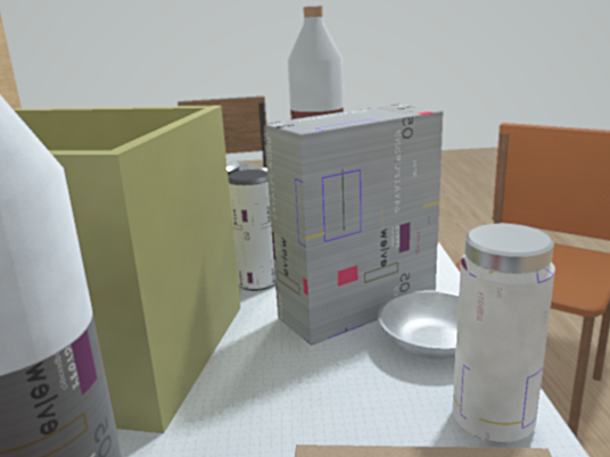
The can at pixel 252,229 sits 62.7 centimeters from the camera.
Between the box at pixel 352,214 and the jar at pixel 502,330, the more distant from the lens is the box.
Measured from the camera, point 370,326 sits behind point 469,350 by 17.8 centimeters.
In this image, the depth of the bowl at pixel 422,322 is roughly 56.5 centimeters.
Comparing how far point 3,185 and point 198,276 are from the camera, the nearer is point 3,185.
